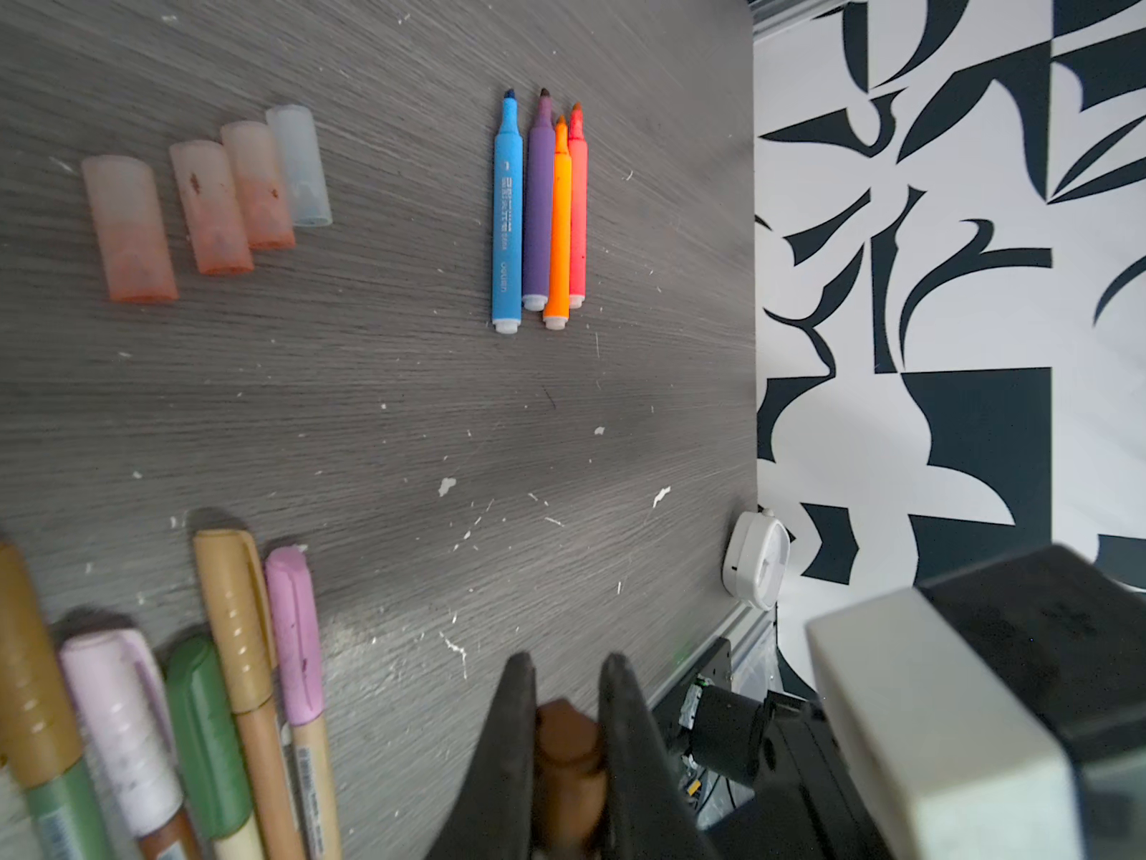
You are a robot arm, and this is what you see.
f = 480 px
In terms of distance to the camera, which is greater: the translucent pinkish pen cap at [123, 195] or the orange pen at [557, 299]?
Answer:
the orange pen
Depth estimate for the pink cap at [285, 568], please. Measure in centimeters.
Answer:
about 16.8 cm
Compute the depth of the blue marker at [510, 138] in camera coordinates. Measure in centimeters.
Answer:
about 25.6 cm
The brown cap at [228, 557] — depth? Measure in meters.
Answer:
about 0.154 m
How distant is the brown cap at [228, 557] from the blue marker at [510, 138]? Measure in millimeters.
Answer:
about 221 mm
